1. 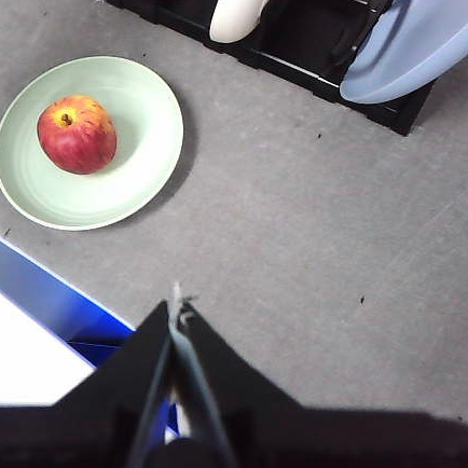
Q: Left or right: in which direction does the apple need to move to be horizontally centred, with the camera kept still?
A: Right
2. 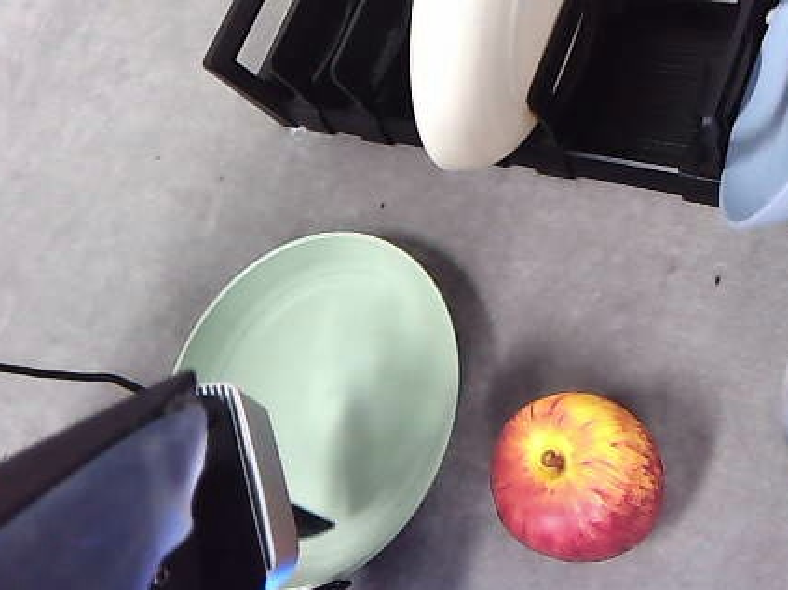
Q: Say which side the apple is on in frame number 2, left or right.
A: Right
